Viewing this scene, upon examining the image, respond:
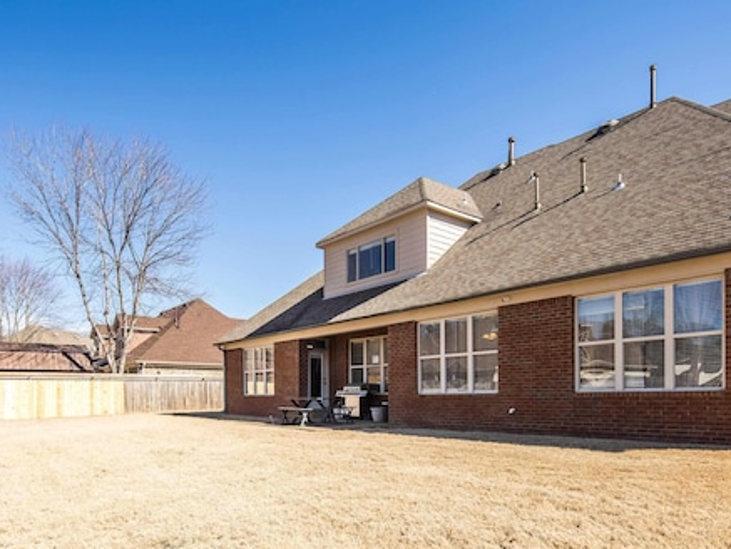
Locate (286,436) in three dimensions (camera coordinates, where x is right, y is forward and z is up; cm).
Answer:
(-163, 1171, -337)

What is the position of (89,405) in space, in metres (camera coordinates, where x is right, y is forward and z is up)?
(-11.40, 23.28, -5.44)

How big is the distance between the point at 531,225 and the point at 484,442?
618 cm

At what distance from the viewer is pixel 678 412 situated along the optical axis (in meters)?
8.38

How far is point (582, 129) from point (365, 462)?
1339 centimetres

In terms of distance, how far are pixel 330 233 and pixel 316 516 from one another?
1479cm

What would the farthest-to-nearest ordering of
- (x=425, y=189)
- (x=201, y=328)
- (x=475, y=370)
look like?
1. (x=201, y=328)
2. (x=425, y=189)
3. (x=475, y=370)

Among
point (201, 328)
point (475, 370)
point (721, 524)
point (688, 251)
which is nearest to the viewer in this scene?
point (721, 524)

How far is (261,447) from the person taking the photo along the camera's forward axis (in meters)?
9.76

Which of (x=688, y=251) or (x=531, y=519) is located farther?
(x=688, y=251)

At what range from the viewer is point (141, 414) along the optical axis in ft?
74.7

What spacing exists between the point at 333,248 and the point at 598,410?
11.1m

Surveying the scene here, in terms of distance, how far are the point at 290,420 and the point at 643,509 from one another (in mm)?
12395

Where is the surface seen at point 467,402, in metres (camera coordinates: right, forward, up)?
(2.17, 12.00, -2.73)

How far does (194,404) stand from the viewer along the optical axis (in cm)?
2609

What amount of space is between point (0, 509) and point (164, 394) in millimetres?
20729

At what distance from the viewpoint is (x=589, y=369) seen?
977cm

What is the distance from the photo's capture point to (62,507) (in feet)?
18.3

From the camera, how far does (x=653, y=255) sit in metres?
8.72

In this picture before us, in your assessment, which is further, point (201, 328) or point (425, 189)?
point (201, 328)

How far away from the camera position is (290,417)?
54.3 ft

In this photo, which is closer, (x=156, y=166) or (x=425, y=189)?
(x=425, y=189)

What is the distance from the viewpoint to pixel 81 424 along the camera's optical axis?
17.7 metres
